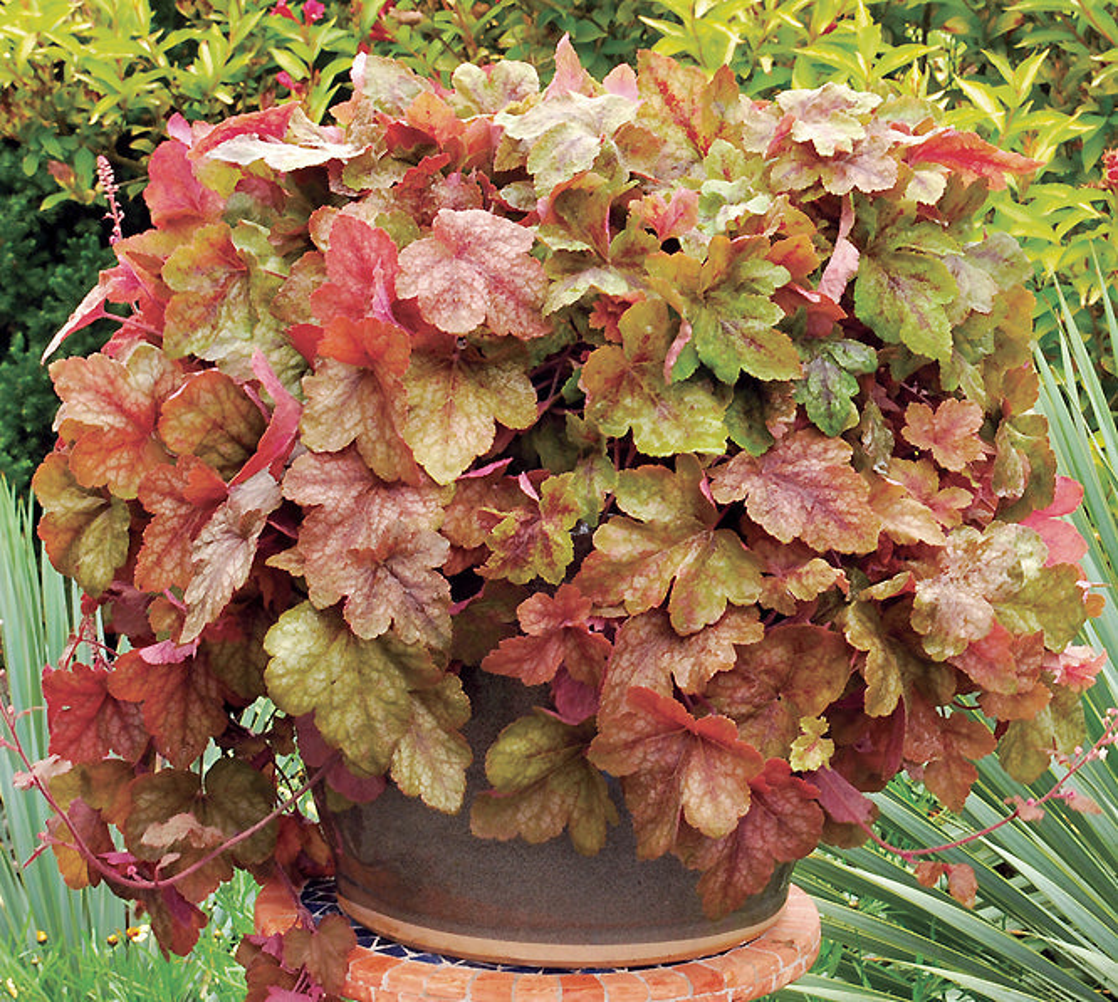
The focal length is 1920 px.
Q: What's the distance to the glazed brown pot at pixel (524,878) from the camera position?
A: 1.29 m
